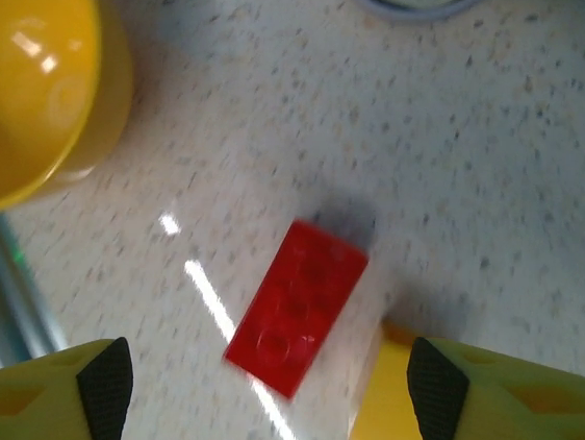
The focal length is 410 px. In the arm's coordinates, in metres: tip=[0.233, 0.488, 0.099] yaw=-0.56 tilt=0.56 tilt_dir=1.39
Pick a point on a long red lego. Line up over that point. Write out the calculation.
Long red lego: pixel (314, 273)
Going straight down, the gripper lands at: (306, 307)
Offset right in the picture ~ 0.004 m
Offset up in the picture ~ 0.013 m
Picture right, in the arm's axes = (cos(yaw), sin(yaw)) = (cos(-0.56), sin(-0.56)) = (0.847, -0.531)
Picture up, in the arm's axes = (-sin(yaw), cos(yaw)) = (0.531, 0.847)
Move = offset right * picture right + offset up * picture up = 0.004 * (0.847, -0.531) + 0.013 * (0.531, 0.847) = (0.010, 0.009) m
Goal = tip + move = (0.233, 0.488) + (0.010, 0.009) = (0.243, 0.497) m
Length of the move = sqrt(0.010**2 + 0.009**2) = 0.013 m
Lined up before moving (within 0.02 m)? 0.013 < 0.02, so yes
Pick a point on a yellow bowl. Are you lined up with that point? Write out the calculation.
Yellow bowl: pixel (31, 70)
Going straight down, the gripper lands at: (306, 307)
Offset right in the picture ~ -0.133 m
Offset up in the picture ~ 0.108 m
Picture right, in the arm's axes = (cos(yaw), sin(yaw)) = (cos(-0.56), sin(-0.56)) = (0.847, -0.531)
Picture up, in the arm's axes = (-sin(yaw), cos(yaw)) = (0.531, 0.847)
Move = offset right * picture right + offset up * picture up = -0.133 * (0.847, -0.531) + 0.108 * (0.531, 0.847) = (-0.055, 0.162) m
Goal = tip + move = (0.233, 0.488) + (-0.055, 0.162) = (0.178, 0.650) m
Length of the move = sqrt((-0.055)**2 + 0.162**2) = 0.171 m
Lined up (within 0.02 m)? 0.171 >= 0.02, so no
